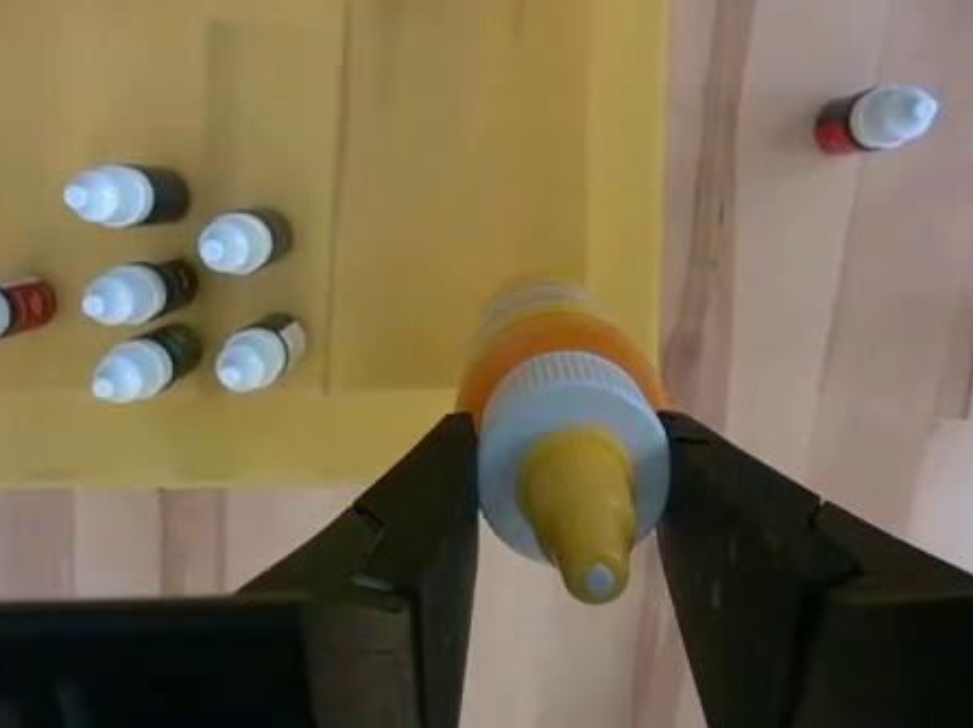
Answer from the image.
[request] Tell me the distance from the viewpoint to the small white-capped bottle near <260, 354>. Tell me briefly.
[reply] The depth is 208 mm.
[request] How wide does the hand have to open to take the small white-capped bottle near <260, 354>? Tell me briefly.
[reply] About 18 mm across.
